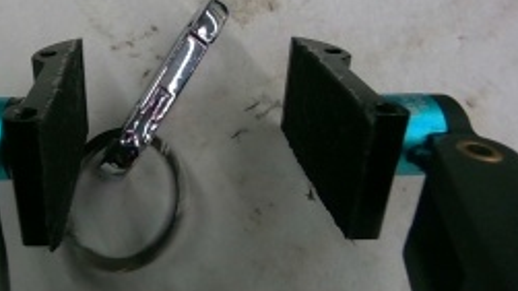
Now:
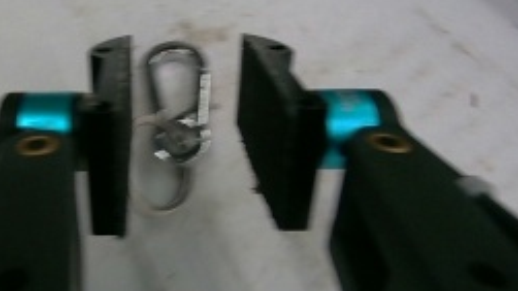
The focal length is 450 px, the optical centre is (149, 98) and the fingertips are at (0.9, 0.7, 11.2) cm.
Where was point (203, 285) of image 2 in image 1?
out of view
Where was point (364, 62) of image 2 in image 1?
[468, 25]
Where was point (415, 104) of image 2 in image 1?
out of view
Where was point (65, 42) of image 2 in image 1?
[58, 26]
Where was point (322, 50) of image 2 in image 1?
[410, 12]
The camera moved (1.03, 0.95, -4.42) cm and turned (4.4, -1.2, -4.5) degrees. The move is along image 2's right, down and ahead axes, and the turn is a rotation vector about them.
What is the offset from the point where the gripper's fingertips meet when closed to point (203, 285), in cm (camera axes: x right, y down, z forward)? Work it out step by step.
Same point in image 1: out of view, so can't triangulate
Estimated depth ≈ 12.3 cm
Right of the camera = (x - centre x) * depth / focal length = (203 - 149) * 12.3 / 450 = 1.5 cm
Down from the camera = (y - centre y) * depth / focal length = (285 - 98) * 12.3 / 450 = 5.1 cm
From the fingertips = (right, down, depth) - fingertips = (1.5, 5.1, 12.3) - (0.9, 0.7, 11.2) = (0.6, 4.4, 1.1) cm
Between the fingers? no
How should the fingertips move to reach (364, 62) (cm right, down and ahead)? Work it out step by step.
Same point in image 1: (468, 25)
Lens distortion: small
Corrected for the turn = (468, 25) rotated by (-4.4, 1.2, 4.5) degrees = (483, 85)
Disparity in x = 483 - 364 = 119 px
Pixels from centre = 483 - 149 = 334 px
Depth = (focal length * move right - pixels from centre * move ahead) / disparity = (450 * 1.03 - 334 * (-4.42)) / 119 = (463.5 - (-1476.28)) / 119 = 1939.78 / 119 = 16.3 cm
Right of the camera = (x - centre x) * depth / focal length = (364 - 149) * 16.3 / 450 = 7.8 cm
Down from the camera = (y - centre y) * depth / focal length = (62 - 98) * 16.3 / 450 = -1.3 cm
From the fingertips = (right, down, depth) - fingertips = (7.8, -1.3, 16.3) - (0.9, 0.7, 11.2) = (6.9, -2.0, 5.1) cm
Between the fingers? no
